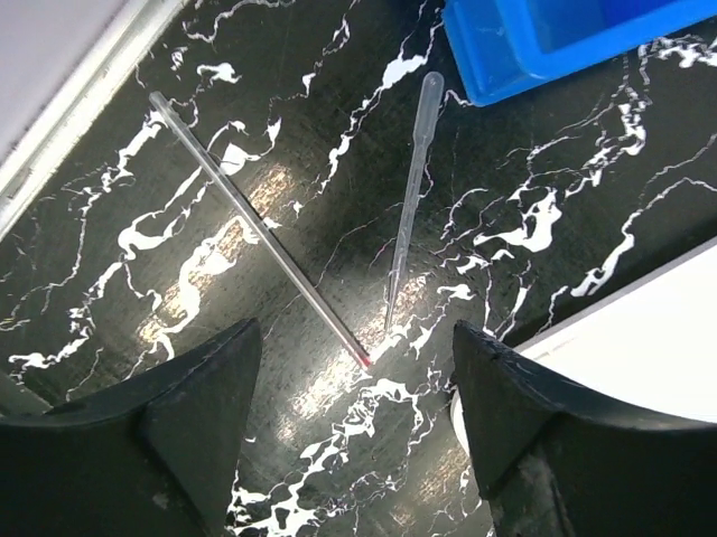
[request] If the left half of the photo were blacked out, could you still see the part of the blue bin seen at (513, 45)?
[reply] yes
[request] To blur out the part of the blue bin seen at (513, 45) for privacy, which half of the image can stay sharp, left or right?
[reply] left
